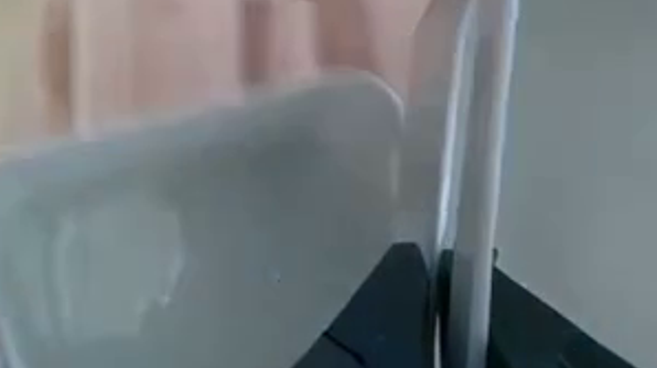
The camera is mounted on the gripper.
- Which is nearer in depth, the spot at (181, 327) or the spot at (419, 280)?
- The spot at (419, 280).
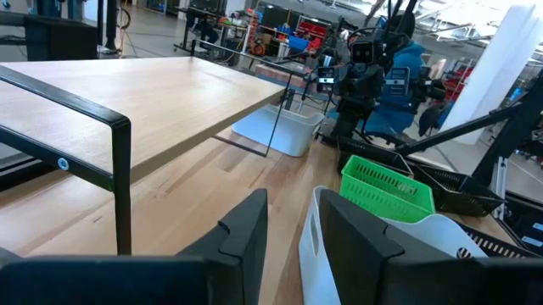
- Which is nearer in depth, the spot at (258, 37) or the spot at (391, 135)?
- The spot at (391, 135).
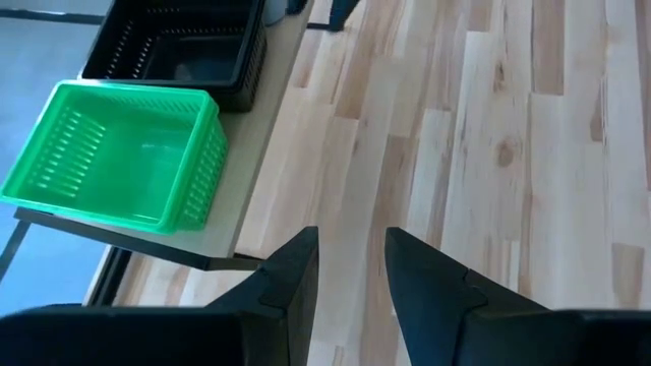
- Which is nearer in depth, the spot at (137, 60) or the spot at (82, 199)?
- The spot at (82, 199).
